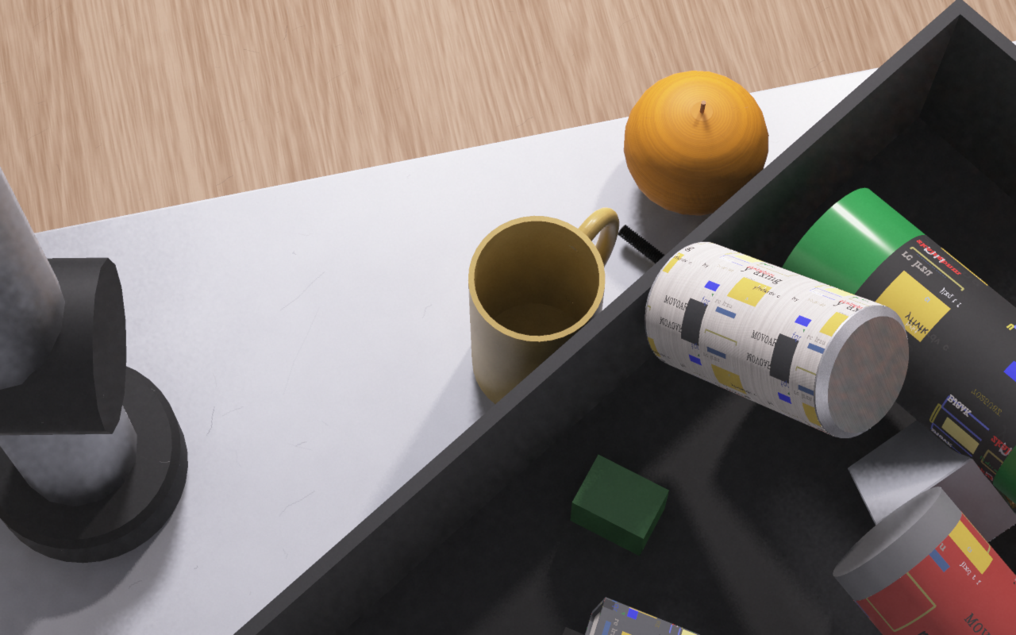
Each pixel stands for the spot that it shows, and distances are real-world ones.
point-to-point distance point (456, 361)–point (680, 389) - 13 centimeters.
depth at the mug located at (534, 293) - 112 centimeters.
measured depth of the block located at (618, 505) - 105 centimeters.
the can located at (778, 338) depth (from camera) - 94 centimeters.
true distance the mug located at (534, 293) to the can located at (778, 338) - 21 centimeters.
